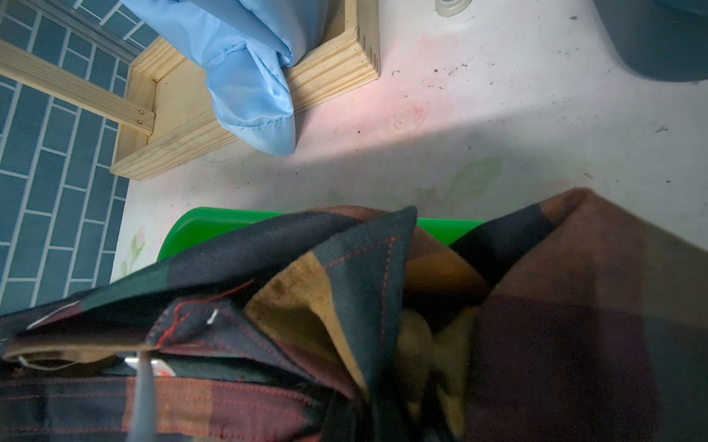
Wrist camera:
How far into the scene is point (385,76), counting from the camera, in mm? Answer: About 276 millimetres.
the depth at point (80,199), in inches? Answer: About 21.9 inches.
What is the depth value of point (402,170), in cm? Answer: About 24.8 centimetres.
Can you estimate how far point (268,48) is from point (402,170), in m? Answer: About 0.171 metres.
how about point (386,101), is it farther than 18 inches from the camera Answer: No.
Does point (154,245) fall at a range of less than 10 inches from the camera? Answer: No.
